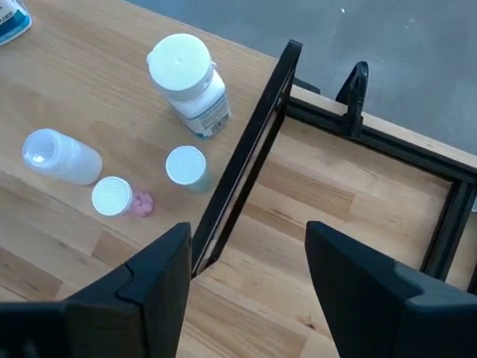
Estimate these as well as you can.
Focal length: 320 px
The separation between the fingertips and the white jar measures 122 mm.
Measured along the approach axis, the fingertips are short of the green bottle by 105 mm.
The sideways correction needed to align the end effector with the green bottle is 35 mm left.
